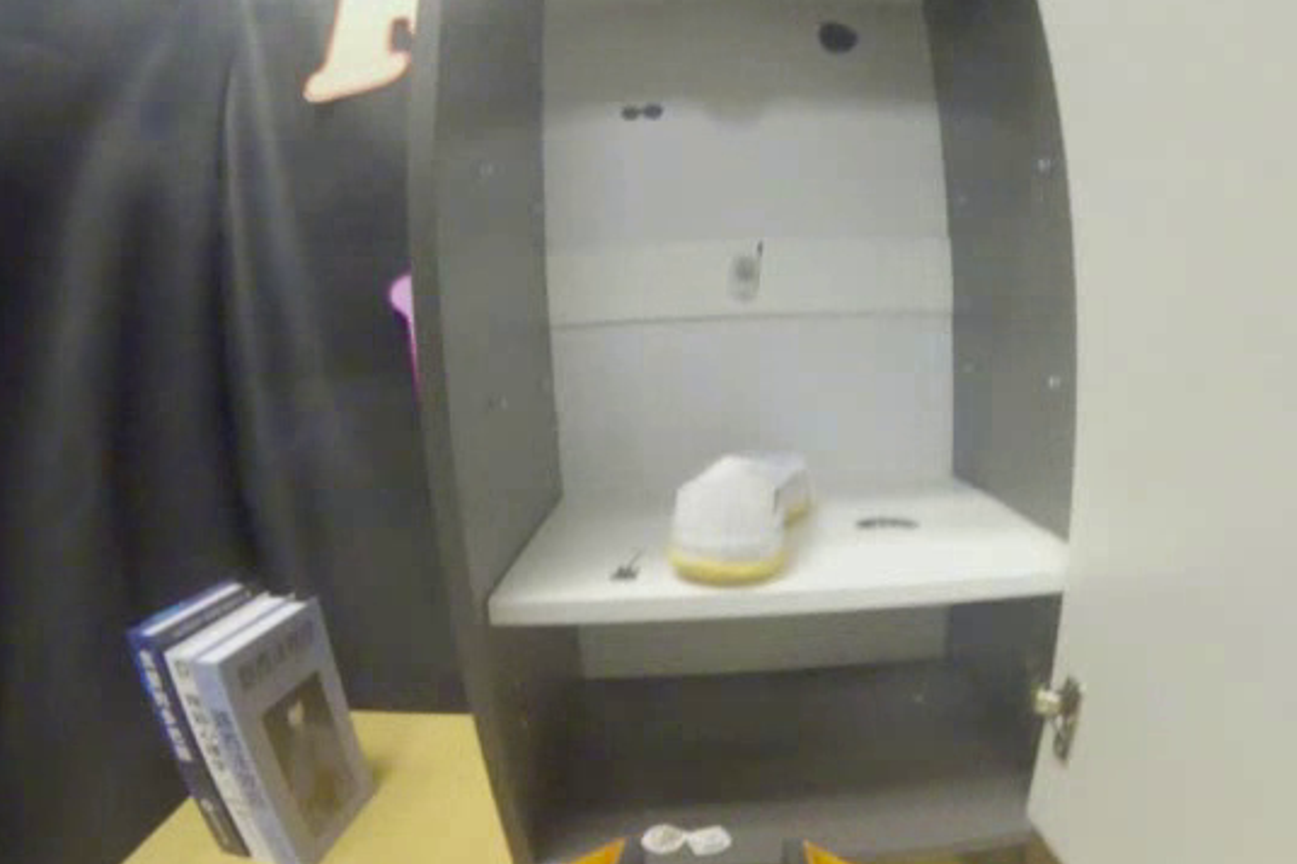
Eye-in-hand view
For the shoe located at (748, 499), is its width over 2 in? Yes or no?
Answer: Yes.
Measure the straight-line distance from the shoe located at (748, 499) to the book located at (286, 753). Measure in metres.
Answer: The distance is about 0.499 m.
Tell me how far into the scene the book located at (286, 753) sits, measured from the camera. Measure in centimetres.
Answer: Approximately 59.2 cm.
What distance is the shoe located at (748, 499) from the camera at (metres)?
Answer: Looks like 0.421 m.
